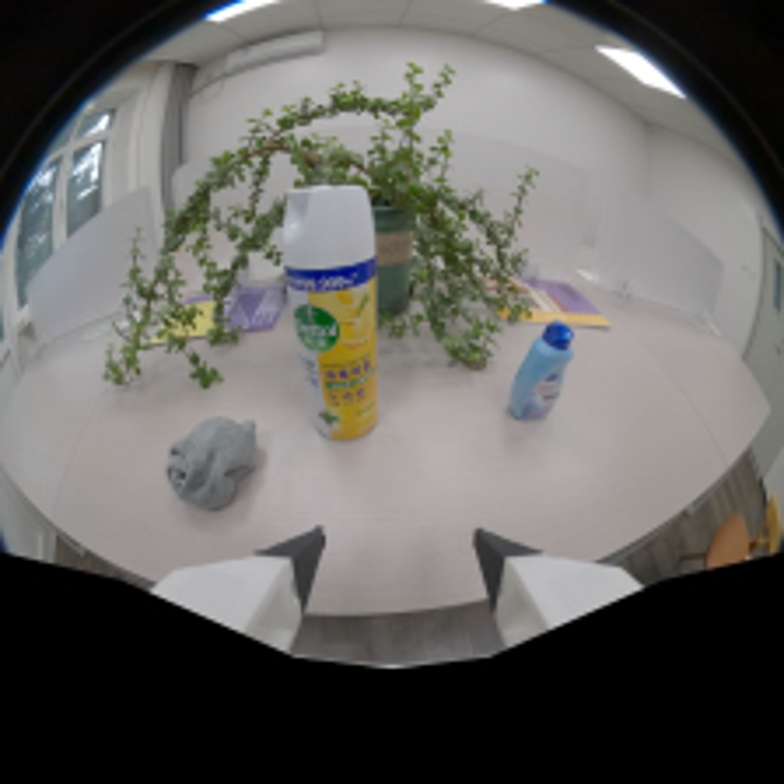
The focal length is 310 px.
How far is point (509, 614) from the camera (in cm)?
7.7
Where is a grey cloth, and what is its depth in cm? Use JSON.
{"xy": [204, 470], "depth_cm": 20.3}
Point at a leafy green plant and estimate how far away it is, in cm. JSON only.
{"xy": [460, 246], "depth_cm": 40.0}
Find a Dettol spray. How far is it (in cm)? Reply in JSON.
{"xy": [327, 232], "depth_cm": 15.9}
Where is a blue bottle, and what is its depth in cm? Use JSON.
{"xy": [537, 386], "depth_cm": 27.1}
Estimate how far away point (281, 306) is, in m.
0.479
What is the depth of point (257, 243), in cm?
32.4
